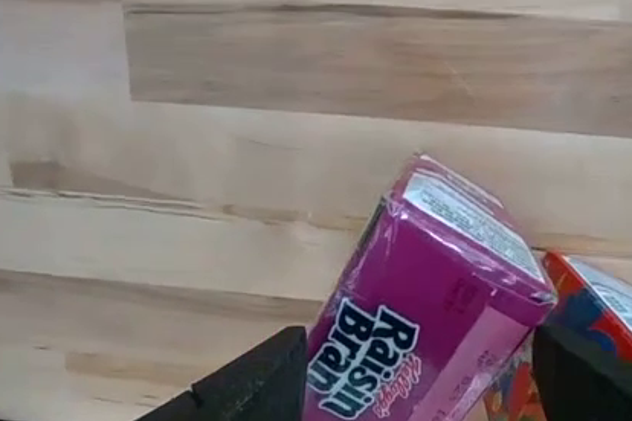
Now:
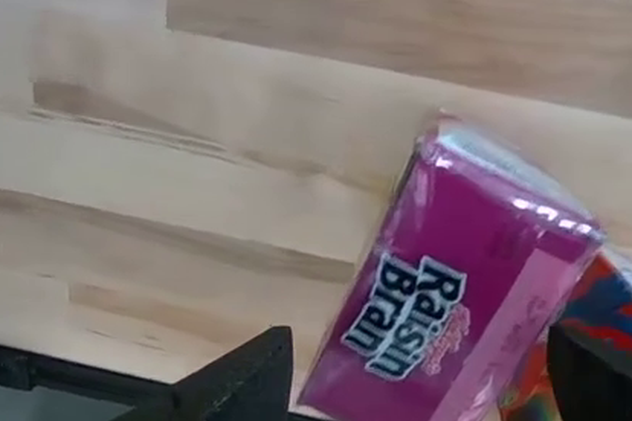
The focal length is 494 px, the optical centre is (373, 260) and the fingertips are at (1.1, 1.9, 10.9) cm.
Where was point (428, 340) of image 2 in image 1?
[380, 385]
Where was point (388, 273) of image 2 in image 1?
[346, 317]
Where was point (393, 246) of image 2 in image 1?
[353, 292]
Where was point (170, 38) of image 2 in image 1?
[136, 109]
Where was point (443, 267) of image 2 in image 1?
[398, 317]
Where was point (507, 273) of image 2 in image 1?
[459, 327]
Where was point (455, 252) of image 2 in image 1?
[411, 303]
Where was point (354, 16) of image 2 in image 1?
[310, 68]
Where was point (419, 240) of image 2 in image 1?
[377, 288]
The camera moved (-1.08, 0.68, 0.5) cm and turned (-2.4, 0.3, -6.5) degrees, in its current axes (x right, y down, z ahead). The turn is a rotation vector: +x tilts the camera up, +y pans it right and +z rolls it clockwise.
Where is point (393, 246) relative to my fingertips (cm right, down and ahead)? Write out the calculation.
In image 1: (353, 292)
Lens distortion: small
With the camera's turn undone = (353, 292) rotated by (2.4, -0.3, 6.5) degrees = (348, 269)
Shift in x = 348 - 393 = -45 px
Pixels from centre = 348 - 373 = -25 px
Depth = (focal length · move right - pixels from centre · move ahead) / shift = (494 · (-1.08) - (-25) · 0.5) / (-45) = (-533.52 - (-12.5)) / (-45) = -521.02 / (-45) = 11.6 cm
Right of the camera = (x - centre x) · depth / focal length = (393 - 373) · 11.6 / 494 = 0.5 cm
Down from the camera = (y - centre y) · depth / focal length = (246 - 260) · 11.6 / 494 = -0.3 cm
Offset = (right, down, depth) - fingertips = (0.5, -0.3, 11.6) - (1.1, 1.9, 10.9) = (-0.6, -2.2, 0.7) cm
Between the fingers? maybe
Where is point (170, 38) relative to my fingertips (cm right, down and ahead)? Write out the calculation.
In image 1: (136, 109)
Lens distortion: small
With the camera's turn undone = (136, 109) rotated by (2.4, -0.3, 6.5) degrees = (149, 59)
Shift in x = 149 - 170 = -21 px
Pixels from centre = 149 - 373 = -224 px
Depth = (focal length · move right - pixels from centre · move ahead) / shift = (494 · (-1.08) - (-224) · 0.5) / (-21) = (-533.52 - (-112)) / (-21) = -421.52 / (-21) = 20.1 cm
Right of the camera = (x - centre x) · depth / focal length = (170 - 373) · 20.1 / 494 = -8.3 cm
Down from the camera = (y - centre y) · depth / focal length = (38 - 260) · 20.1 / 494 = -9.0 cm
Offset = (right, down, depth) - fingertips = (-8.3, -9.0, 20.1) - (1.1, 1.9, 10.9) = (-9.4, -10.9, 9.2) cm
Between the fingers? no
